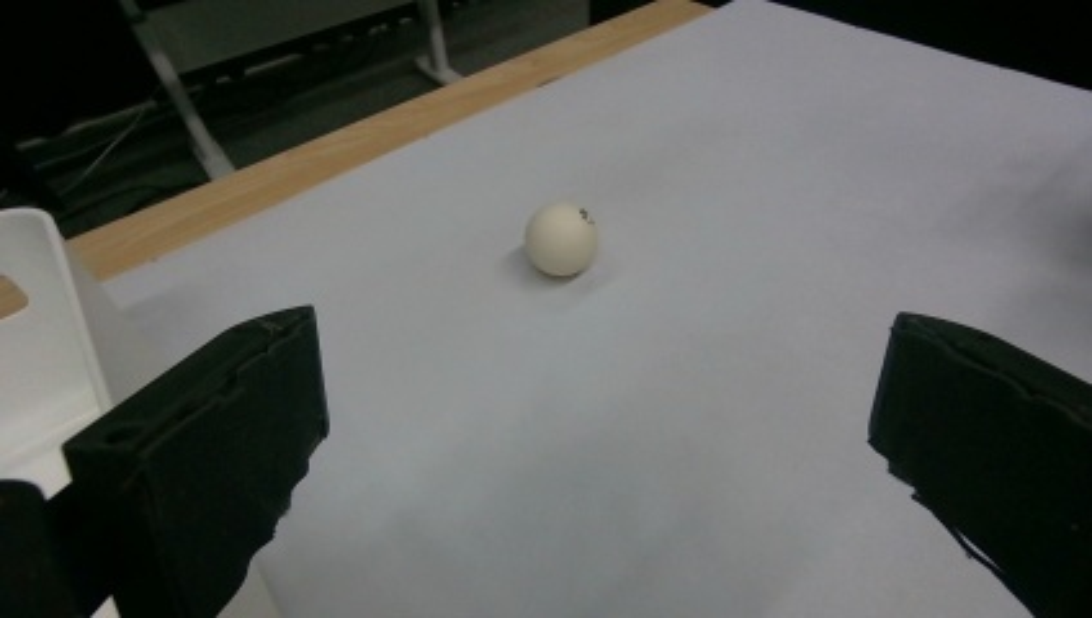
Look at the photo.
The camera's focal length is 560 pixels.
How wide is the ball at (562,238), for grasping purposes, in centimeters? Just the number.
4
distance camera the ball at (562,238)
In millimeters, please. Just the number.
292
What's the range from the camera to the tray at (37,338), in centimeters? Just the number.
25
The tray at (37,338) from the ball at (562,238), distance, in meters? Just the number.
0.24
